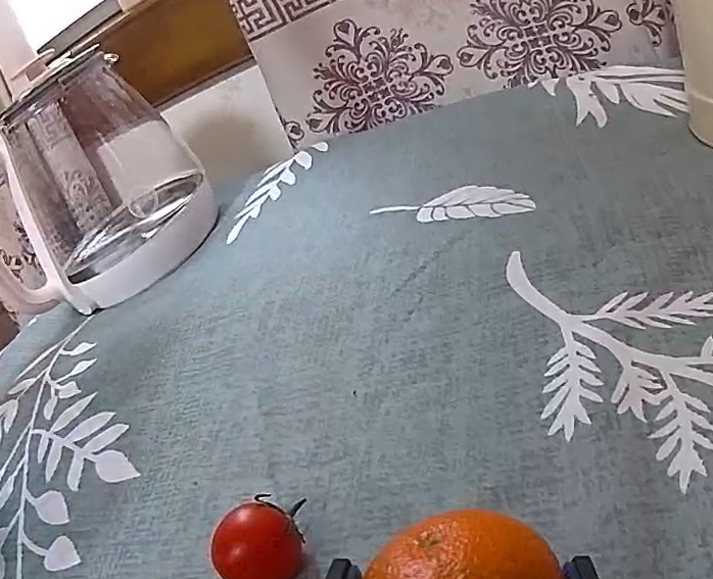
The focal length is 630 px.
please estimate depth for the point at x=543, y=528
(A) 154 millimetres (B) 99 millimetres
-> A
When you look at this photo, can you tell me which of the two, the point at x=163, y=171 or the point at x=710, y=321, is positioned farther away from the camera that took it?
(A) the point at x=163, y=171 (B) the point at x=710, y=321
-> A
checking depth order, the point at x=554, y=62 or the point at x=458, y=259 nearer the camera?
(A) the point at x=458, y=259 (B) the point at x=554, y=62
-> A
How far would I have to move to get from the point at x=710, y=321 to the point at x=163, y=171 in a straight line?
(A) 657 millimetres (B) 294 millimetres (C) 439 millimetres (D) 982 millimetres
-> C
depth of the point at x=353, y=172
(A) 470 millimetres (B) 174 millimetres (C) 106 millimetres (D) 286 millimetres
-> A
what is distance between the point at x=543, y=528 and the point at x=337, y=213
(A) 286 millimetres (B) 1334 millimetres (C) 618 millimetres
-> A
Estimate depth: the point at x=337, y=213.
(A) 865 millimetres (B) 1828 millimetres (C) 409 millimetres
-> C
